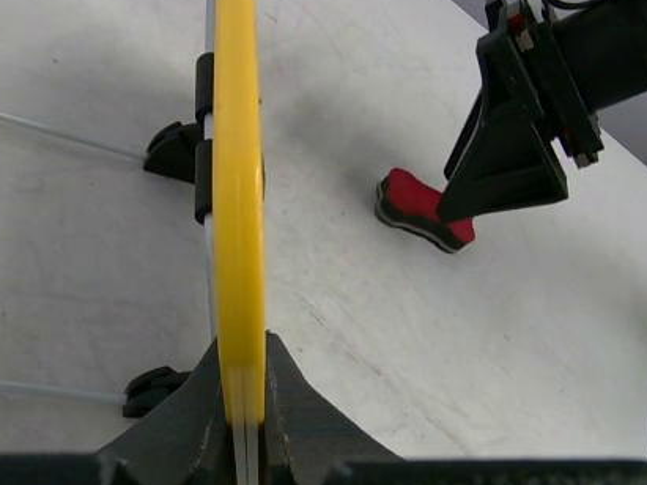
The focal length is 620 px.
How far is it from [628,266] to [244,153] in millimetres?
570

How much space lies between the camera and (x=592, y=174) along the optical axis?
648 mm

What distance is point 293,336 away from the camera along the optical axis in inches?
13.07

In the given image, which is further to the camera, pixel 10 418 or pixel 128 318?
pixel 128 318

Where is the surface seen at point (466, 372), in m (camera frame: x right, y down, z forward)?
(0.087, 0.080, 0.385)

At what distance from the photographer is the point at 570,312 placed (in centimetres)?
48.1

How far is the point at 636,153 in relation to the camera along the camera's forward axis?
30.36 inches

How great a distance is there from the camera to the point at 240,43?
0.277 ft

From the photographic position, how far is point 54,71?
1.165ft

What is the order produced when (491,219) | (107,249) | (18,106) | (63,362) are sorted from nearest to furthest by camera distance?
(63,362), (107,249), (18,106), (491,219)

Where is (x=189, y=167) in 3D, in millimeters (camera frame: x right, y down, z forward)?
(-76, -42, 345)

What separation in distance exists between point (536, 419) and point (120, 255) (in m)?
0.270

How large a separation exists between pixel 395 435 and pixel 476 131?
184 millimetres

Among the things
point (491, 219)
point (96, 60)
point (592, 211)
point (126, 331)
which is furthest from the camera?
point (592, 211)

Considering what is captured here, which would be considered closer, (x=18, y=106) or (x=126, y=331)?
(x=126, y=331)

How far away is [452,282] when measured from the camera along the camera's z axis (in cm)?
43.0

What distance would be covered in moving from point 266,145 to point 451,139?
195 mm

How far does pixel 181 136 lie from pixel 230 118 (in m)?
0.271

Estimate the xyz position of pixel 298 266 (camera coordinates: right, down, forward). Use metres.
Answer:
(-0.015, 0.015, 0.364)

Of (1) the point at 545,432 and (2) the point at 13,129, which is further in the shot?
(1) the point at 545,432

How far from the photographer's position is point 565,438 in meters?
0.396

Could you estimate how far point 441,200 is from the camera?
1.353ft

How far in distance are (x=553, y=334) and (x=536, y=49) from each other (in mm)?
208
